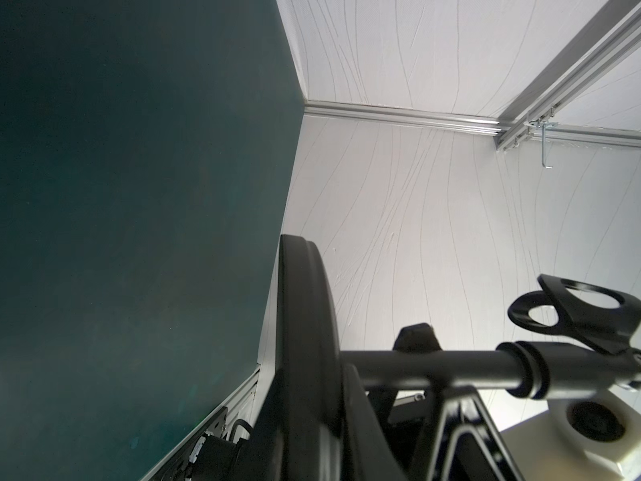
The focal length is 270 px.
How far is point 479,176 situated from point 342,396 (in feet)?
2.744

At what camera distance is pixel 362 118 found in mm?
804

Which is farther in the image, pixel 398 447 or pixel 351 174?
pixel 351 174

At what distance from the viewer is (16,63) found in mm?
148

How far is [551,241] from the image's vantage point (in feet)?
2.355

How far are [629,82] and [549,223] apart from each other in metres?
0.305

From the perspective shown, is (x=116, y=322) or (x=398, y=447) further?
(x=116, y=322)

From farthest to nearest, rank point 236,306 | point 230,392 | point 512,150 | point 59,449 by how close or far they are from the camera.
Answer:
point 512,150 → point 230,392 → point 236,306 → point 59,449

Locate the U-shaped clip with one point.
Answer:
(579, 310)

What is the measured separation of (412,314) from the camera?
0.725 meters

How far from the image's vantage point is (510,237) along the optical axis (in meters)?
0.731

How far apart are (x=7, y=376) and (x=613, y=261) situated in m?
1.070

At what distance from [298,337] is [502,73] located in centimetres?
76.3

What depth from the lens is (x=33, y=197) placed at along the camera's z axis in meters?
0.168

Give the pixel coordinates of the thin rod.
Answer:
[429,368]

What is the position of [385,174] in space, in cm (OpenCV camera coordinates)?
(18.6, -17.9, 78.4)

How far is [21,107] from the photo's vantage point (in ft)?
0.505

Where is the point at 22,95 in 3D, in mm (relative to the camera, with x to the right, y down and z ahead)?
(-180, -81, 153)

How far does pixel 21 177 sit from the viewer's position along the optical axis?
6.28 inches
